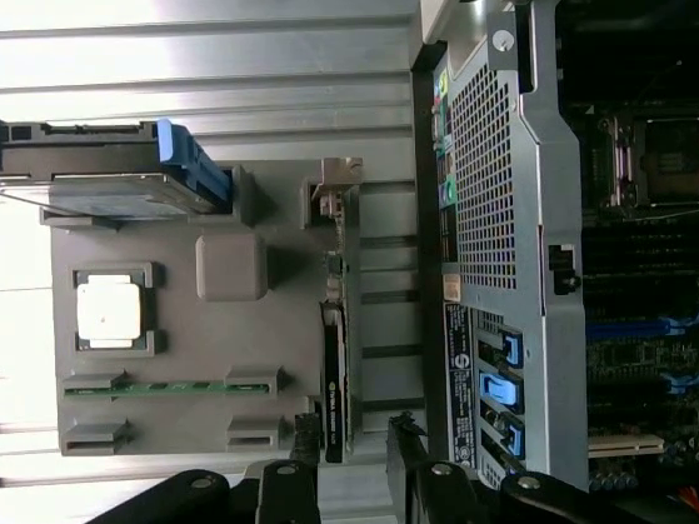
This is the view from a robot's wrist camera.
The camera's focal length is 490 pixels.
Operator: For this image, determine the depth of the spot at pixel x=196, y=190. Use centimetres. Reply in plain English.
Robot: The depth of the spot at pixel x=196, y=190 is 24 cm.
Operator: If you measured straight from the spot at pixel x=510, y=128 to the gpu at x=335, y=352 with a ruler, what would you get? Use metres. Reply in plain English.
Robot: The segment joining the spot at pixel x=510, y=128 and the gpu at x=335, y=352 has a length of 0.15 m.
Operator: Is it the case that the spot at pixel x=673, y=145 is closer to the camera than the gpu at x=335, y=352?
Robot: Nope
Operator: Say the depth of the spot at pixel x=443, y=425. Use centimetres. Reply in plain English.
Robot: The z-distance from the camera to the spot at pixel x=443, y=425 is 35 cm.
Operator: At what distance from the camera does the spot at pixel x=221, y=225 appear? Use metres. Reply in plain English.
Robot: The spot at pixel x=221, y=225 sits 0.34 m from the camera.
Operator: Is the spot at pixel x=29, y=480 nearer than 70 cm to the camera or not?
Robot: Yep
